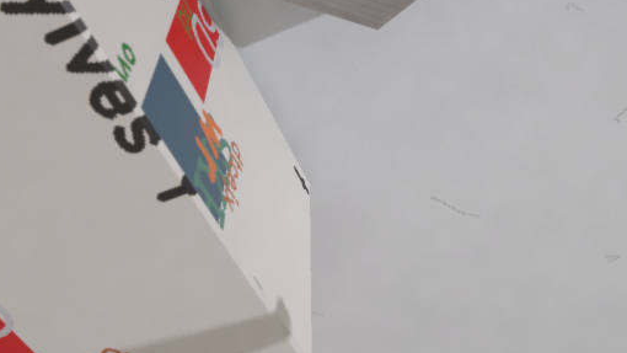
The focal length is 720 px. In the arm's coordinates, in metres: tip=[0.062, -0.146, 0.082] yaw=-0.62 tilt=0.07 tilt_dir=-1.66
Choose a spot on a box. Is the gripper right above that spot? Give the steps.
Box: pixel (96, 159)
Going straight down, the gripper lands at: (320, 55)
Gap right in the picture: about -0.034 m
Gap up in the picture: about 0.013 m (measured in the arm's xy plane; from this camera angle, the point appears below the landing spot)
Picture right, in the arm's axes = (cos(yaw), sin(yaw)) = (cos(-0.62), sin(-0.62)) = (0.814, -0.581)
Picture up, in the arm's axes = (-sin(yaw), cos(yaw)) = (0.581, 0.814)
Move = gap right * picture right + gap up * picture up = -0.034 * (0.814, -0.581) + 0.013 * (0.581, 0.814) = (-0.020, 0.030) m
Target = tip + move = (0.062, -0.146) + (-0.020, 0.030) = (0.042, -0.116) m
Distance to move = sqrt((-0.020)^2 + 0.030^2) = 0.036 m
Lined up (within 0.02 m)? 0.036 >= 0.02, so no
